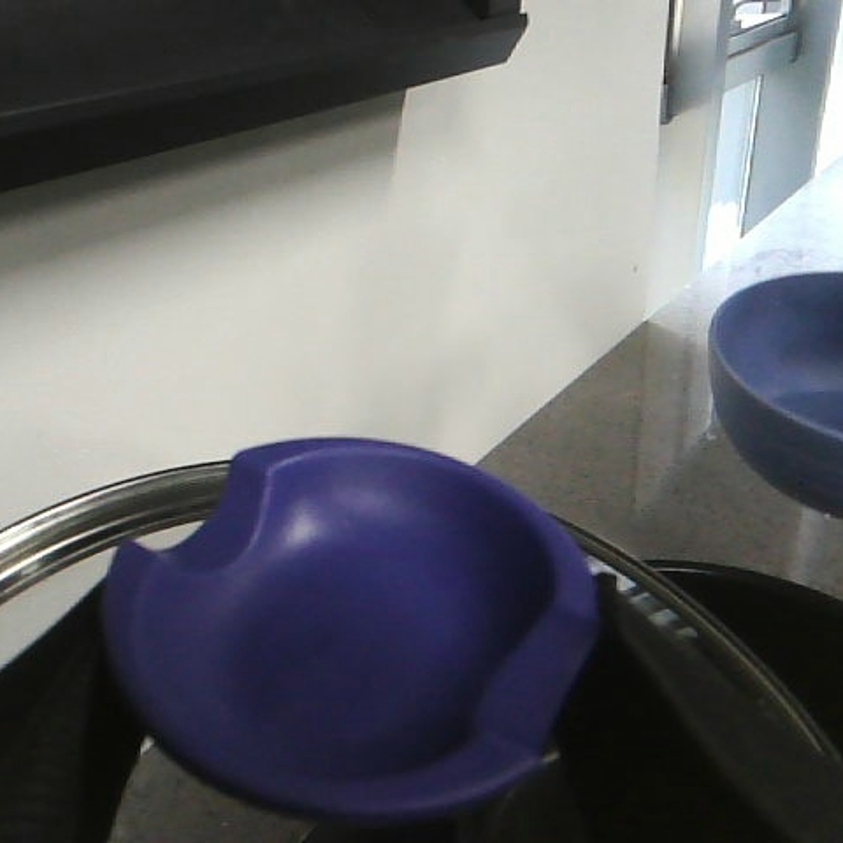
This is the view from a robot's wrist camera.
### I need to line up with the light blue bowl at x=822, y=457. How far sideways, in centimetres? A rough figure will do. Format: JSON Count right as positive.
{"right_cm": 17}

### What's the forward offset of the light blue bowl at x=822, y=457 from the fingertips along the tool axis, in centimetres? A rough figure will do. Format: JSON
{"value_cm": 19}

